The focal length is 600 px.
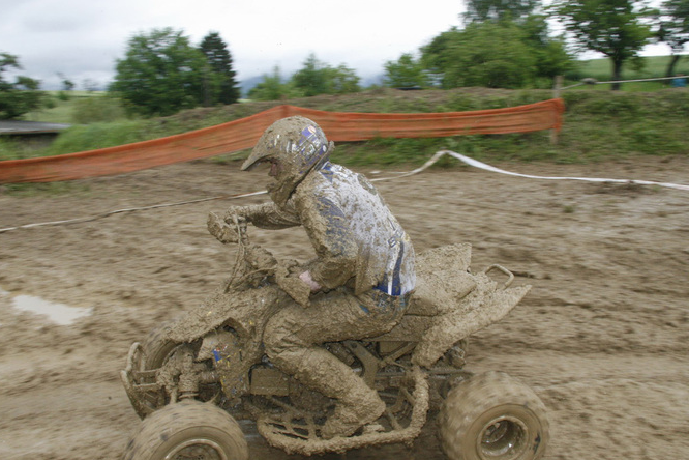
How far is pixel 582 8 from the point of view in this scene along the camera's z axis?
67.2 feet

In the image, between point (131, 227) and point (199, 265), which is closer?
point (199, 265)

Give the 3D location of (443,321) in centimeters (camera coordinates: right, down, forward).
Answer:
(67, 62, 404)

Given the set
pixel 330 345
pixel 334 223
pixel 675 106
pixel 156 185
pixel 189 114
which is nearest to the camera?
pixel 334 223

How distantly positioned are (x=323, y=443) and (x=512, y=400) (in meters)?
1.22

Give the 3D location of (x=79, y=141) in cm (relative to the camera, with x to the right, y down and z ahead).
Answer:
(-681, -227, 1527)

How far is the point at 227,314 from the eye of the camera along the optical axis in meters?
3.91

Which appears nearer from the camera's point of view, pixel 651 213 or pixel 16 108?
pixel 651 213

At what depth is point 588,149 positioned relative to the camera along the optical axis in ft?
36.9

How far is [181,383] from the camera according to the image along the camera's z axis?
3890 millimetres

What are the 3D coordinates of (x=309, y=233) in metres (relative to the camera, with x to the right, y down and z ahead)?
(-0.21, 0.02, 3.55)

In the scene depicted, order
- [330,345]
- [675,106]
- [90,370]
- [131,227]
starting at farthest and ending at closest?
[675,106]
[131,227]
[90,370]
[330,345]

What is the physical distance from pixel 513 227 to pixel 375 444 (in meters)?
4.72

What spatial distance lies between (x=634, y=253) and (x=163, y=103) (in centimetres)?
1711

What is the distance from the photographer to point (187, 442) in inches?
133

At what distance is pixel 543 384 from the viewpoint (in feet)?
16.5

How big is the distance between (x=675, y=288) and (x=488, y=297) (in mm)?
3267

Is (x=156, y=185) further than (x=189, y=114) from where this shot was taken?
No

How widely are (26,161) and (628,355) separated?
33.5 ft

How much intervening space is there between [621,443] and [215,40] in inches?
1030

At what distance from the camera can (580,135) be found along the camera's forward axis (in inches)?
464

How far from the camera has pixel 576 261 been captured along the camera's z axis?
6.90m

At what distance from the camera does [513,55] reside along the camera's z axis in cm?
1677
